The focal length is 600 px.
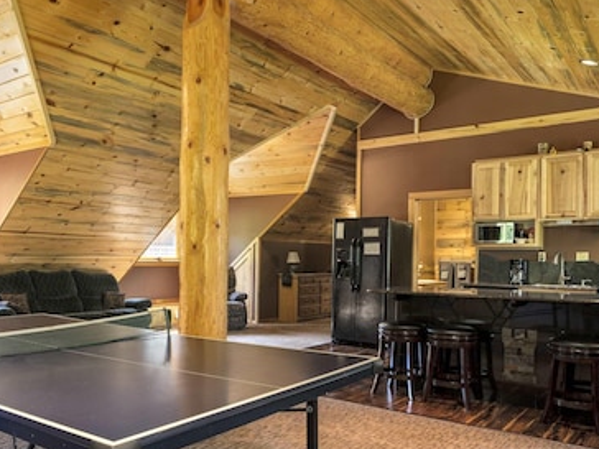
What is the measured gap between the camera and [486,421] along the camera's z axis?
13.9 ft

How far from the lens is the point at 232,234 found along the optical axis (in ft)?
32.4

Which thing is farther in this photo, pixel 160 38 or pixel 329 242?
pixel 329 242

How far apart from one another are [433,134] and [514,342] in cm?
365

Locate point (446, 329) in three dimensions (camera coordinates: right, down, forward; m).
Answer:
(1.08, 0.79, 4.59)

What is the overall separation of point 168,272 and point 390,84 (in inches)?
179

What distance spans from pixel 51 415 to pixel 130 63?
4.34 m

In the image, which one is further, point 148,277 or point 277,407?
point 148,277

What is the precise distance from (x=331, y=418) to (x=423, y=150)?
4629 millimetres

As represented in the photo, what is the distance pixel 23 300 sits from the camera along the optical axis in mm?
6042

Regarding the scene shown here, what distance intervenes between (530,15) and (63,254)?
5.45 m

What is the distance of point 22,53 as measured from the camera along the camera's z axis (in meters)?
4.56

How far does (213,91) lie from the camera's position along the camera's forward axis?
397cm

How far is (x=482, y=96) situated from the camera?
24.7 feet

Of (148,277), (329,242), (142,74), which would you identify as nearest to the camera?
(142,74)

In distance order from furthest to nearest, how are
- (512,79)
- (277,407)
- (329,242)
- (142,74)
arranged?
(329,242)
(512,79)
(142,74)
(277,407)

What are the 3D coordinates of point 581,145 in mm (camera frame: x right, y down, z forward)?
(3007, -842, 6903)

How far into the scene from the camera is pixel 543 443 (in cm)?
383

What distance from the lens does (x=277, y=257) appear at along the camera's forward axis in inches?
399

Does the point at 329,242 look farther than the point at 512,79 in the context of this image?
Yes

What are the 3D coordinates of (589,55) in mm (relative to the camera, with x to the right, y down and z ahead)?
(2396, -1408, 5381)

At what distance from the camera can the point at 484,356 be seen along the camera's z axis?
5.05 metres

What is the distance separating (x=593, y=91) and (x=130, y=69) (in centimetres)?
484
